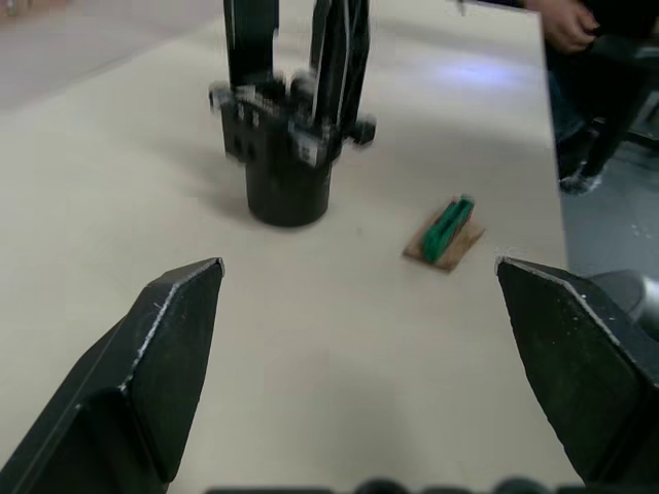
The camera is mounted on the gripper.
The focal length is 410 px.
Q: Which is further off, the spot at pixel x=535, y=377 or the spot at pixel x=287, y=243?
A: spot at pixel x=287, y=243
Q: Camera-to-spot at pixel x=594, y=307 range? I need it in m. Number only.
A: 0.069
Q: Judging by depth only, is the spot at pixel x=214, y=281 nearer to the viewer than the spot at pixel x=224, y=131? (Y/N)
A: Y
Q: Using depth, how far is the spot at pixel x=272, y=107 from the spot at pixel x=594, y=307? I need it in m. Number only.
A: 0.160
Q: What's the distance from my viewpoint to the spot at pixel x=272, y=107? I need it in m. Number only.
A: 0.190
Q: Need depth of the spot at pixel x=427, y=283 from the camera. I need it in m. Number only.
A: 0.206
